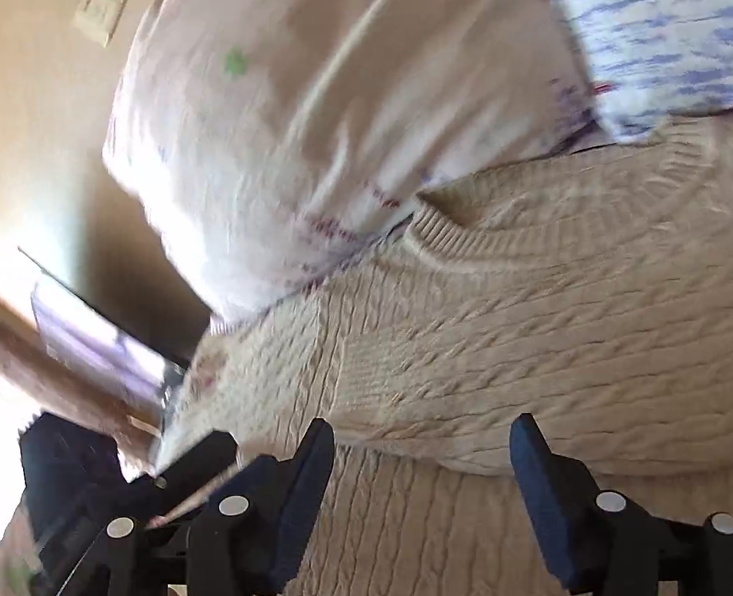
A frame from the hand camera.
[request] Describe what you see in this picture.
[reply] A tan cable-knit sweater lies spread out with a sleeve folded across it, next to a pale pillow with floral marks, while dark gripper fingers show at the bottom edge.
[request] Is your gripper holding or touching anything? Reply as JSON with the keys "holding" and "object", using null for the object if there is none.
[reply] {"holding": false, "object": null}
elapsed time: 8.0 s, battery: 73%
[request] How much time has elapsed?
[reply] 8.0 s
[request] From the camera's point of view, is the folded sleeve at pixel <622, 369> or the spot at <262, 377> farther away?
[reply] the spot at <262, 377>
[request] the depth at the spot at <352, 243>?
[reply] about 35.8 cm
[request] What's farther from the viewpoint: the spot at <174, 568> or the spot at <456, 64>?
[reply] the spot at <456, 64>
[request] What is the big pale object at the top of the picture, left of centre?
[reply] It is a pillow with a faded floral pattern.
